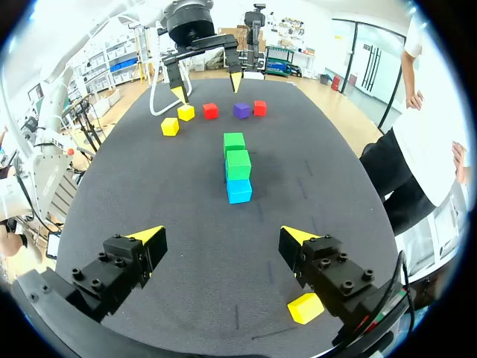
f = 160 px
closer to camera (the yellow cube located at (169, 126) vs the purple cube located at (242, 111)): The yellow cube.
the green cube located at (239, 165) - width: 3.1 centimeters.
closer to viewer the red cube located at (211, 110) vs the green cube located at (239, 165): The green cube.
